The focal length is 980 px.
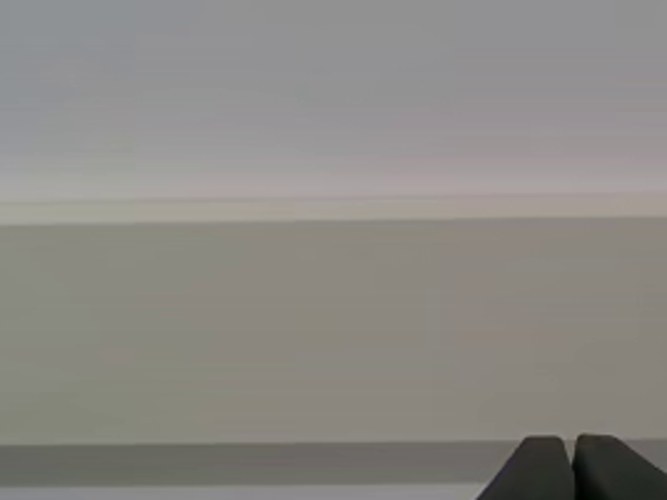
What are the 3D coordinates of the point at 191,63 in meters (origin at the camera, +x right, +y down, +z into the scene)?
(-0.067, -0.088, 0.486)

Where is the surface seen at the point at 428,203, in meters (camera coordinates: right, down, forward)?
(0.047, -0.022, 0.479)

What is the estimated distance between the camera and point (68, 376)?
0.521 m

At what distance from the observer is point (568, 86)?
1.511ft

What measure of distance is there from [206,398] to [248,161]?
0.124 metres

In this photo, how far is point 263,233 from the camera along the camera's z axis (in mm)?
481

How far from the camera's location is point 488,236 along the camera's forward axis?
46.3 cm

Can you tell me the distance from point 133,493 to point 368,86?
25.5 centimetres

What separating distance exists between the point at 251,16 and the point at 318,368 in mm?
174

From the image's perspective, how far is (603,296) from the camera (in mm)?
462

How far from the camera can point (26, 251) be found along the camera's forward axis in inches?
19.81

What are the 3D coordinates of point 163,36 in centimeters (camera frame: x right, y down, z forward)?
(-7.9, -10.1, 48.4)

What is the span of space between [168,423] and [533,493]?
45.6 cm

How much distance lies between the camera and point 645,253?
1.485 ft

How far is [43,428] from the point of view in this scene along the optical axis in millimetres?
533

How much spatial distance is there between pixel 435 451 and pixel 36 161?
0.820 ft

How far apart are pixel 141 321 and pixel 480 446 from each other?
0.185m

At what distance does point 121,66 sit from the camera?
1.611 feet
